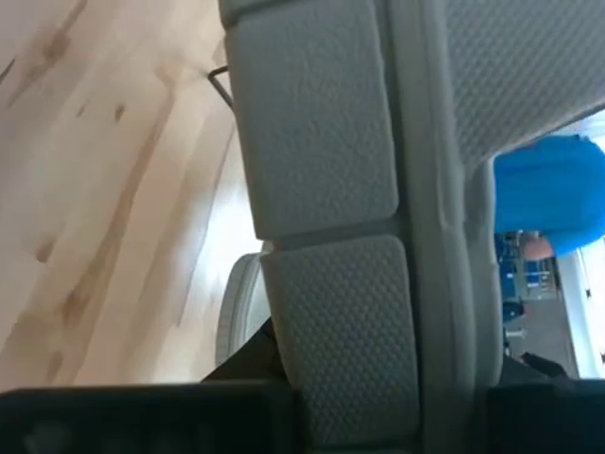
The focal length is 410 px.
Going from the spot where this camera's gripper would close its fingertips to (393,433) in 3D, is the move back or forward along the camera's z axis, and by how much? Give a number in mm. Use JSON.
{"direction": "back", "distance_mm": 50}

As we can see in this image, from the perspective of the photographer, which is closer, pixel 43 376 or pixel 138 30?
pixel 43 376

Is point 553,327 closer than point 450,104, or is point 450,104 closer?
point 450,104

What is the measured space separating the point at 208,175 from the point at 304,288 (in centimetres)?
45.1

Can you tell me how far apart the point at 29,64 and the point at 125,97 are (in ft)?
0.28

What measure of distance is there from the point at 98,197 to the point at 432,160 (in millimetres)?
355

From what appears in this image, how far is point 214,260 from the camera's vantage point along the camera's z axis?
478 millimetres

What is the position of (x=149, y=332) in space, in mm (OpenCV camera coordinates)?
(-139, 96, 381)

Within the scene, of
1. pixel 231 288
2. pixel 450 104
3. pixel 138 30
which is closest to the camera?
pixel 450 104

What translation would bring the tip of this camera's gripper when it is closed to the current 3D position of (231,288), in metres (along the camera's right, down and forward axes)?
(-0.054, 0.016, 0.118)

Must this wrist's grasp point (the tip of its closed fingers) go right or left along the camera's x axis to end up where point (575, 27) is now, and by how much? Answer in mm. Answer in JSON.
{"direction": "right", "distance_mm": 19}

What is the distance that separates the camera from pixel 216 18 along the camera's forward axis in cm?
54.0

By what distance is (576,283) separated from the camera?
455.7cm

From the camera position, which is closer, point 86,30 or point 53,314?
point 53,314

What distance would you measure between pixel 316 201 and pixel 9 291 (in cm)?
30.4

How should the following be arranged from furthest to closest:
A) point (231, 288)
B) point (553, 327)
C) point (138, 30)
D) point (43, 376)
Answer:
1. point (553, 327)
2. point (138, 30)
3. point (43, 376)
4. point (231, 288)

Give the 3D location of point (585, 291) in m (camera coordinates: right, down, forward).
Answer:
(3.143, 0.722, 4.411)

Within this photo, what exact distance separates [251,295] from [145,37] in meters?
0.33

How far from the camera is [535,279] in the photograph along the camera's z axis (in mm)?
5027

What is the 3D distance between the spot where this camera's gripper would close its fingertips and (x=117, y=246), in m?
0.31

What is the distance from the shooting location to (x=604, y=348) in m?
4.20

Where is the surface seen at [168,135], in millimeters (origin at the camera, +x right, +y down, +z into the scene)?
(-141, -96, 438)

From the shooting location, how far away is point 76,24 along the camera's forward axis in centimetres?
35.5

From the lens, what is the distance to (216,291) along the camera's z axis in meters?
0.47

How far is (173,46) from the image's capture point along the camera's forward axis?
18.16 inches

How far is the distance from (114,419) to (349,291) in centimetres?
3.1

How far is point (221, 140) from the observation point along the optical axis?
51.8cm
